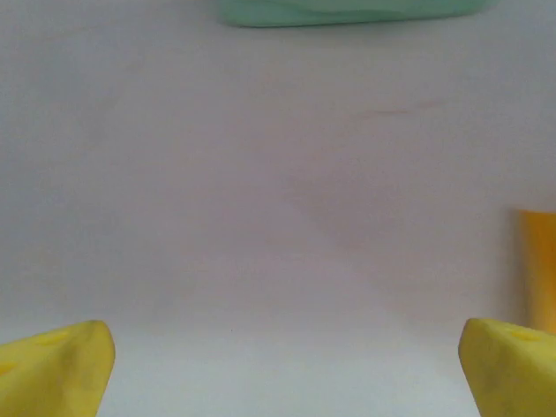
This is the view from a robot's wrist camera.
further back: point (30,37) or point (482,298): Point (30,37)
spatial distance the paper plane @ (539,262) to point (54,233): 34 centimetres
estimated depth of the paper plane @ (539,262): 21 centimetres
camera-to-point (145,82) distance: 31 centimetres
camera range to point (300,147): 27 centimetres
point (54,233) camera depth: 27 centimetres
